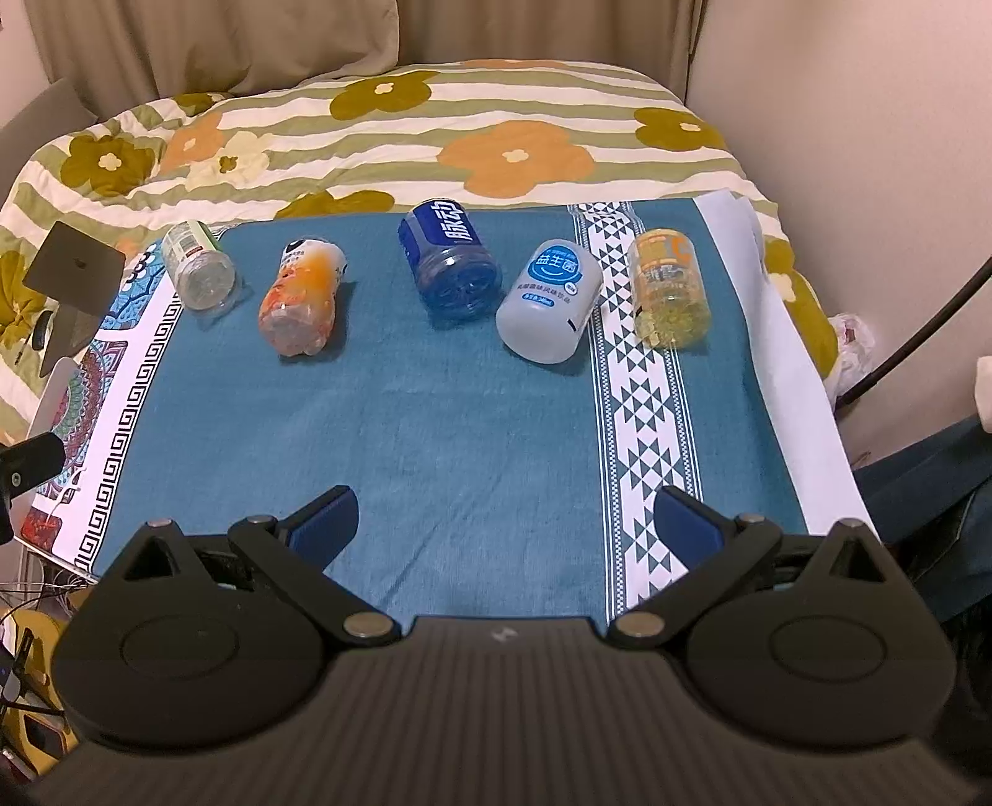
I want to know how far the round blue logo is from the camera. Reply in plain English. I'd estimate 314mm.
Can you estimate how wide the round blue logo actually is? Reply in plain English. Maybe 35mm.
